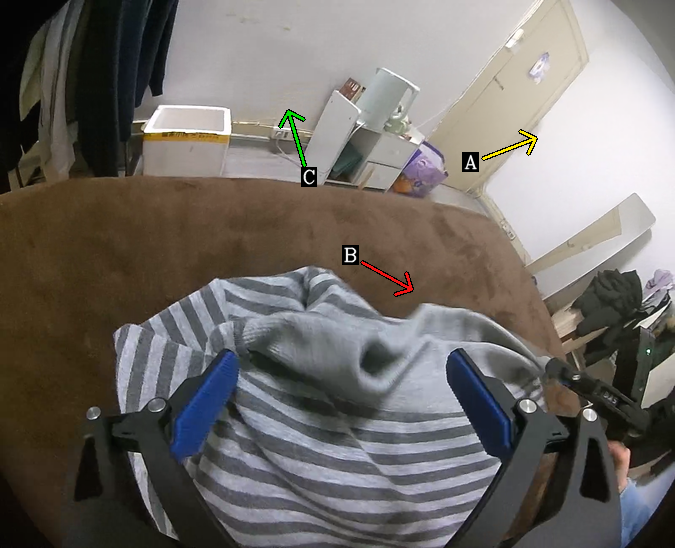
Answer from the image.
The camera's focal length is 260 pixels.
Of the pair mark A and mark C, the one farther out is mark A.
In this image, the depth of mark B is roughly 31.3 centimetres.
